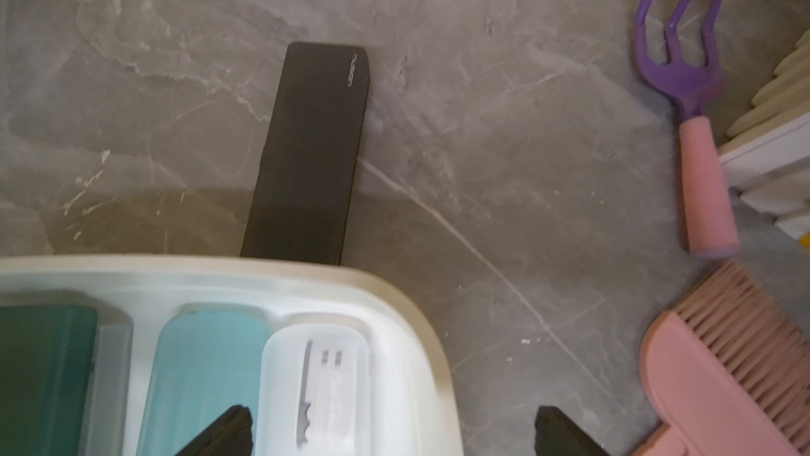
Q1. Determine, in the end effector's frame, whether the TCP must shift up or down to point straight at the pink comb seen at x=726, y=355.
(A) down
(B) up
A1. (A)

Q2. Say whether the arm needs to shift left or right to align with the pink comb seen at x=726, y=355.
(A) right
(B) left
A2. (A)

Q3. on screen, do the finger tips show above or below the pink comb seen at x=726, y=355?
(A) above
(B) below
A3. (B)

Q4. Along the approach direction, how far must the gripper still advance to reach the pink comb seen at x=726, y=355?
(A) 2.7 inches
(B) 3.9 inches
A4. (B)

